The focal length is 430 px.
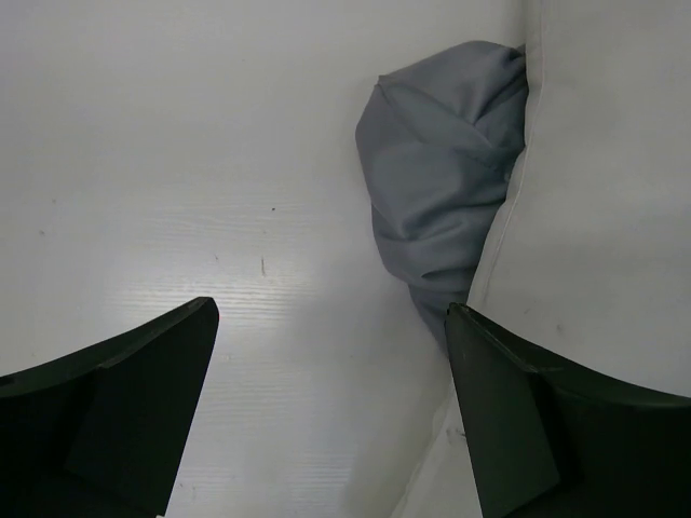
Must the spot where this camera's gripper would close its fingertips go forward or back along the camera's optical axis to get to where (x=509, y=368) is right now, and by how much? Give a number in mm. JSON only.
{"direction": "back", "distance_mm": 57}

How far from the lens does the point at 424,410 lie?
1.332ft

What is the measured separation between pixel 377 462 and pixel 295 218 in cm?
24.6

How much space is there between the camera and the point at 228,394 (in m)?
0.399

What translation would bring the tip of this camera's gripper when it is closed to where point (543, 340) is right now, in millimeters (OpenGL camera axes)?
(138, -35, -131)

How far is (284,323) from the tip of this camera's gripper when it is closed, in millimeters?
264

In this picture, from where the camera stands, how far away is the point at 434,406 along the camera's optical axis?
0.407m

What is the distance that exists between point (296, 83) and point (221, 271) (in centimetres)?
19.7

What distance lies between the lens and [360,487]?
399 millimetres

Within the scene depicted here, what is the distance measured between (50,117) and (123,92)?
0.074 m

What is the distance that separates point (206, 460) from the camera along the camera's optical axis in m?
0.394

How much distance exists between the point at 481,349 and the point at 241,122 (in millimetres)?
365

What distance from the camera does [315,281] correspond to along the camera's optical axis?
0.409 m

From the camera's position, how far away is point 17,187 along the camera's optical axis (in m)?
0.400

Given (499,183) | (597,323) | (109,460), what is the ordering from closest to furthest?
(109,460) → (597,323) → (499,183)

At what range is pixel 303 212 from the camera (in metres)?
0.410

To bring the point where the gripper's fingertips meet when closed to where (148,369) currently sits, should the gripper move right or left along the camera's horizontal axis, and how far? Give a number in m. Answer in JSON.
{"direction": "left", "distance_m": 0.041}

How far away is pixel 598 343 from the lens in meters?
0.261

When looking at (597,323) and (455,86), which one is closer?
(597,323)

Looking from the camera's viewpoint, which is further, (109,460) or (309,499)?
(309,499)

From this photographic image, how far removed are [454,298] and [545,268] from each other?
11.0 centimetres

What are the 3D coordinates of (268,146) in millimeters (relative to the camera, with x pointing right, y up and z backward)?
(-75, 113, -410)

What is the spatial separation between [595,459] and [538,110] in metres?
0.333

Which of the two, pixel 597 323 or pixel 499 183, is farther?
pixel 499 183

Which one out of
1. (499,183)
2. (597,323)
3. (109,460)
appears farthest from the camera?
(499,183)

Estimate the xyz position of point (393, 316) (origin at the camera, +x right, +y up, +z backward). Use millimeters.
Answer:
(46, -52, -410)

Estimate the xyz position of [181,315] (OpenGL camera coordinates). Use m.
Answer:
(-0.047, -0.015, -0.123)
